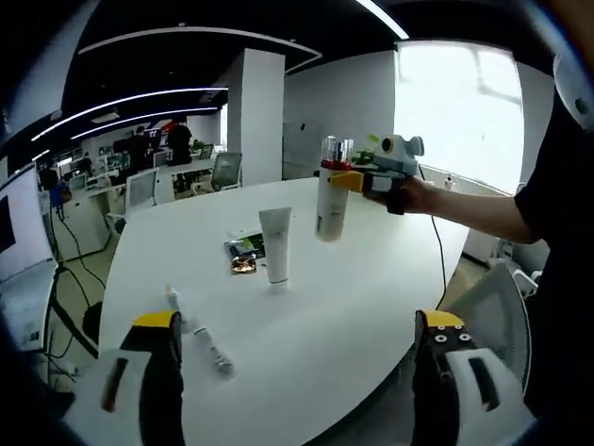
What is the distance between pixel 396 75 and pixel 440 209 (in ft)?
9.052

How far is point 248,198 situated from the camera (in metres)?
1.008

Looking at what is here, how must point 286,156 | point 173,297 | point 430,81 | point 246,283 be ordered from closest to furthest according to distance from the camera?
point 173,297
point 246,283
point 430,81
point 286,156

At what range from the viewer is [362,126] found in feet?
8.380

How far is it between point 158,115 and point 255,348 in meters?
6.353

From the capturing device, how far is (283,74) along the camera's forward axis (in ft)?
8.555

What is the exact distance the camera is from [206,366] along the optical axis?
0.233 metres

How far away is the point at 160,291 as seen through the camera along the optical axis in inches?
14.64

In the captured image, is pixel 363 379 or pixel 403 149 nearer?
pixel 363 379

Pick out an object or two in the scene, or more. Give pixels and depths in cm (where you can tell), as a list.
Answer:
- flat dark packet (244,253): 53.6 cm
- white pump bottle (329,209): 29.0 cm
- white table (372,299): 38.6 cm
- small slim bottle (206,344): 27.1 cm
- white tube (274,244): 35.9 cm
- mesh chair (494,299)

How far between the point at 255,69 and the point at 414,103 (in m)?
2.338

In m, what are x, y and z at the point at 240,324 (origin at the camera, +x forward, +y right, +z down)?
(0.324, -0.105, 0.188)

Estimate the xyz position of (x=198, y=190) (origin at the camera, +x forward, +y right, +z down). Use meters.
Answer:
(2.171, -1.189, -0.386)

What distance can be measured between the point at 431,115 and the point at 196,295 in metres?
2.770

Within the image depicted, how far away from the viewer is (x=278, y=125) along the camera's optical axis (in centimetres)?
295.4

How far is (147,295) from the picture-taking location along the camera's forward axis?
351mm

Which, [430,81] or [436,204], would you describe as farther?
[430,81]

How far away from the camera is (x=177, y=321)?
93mm
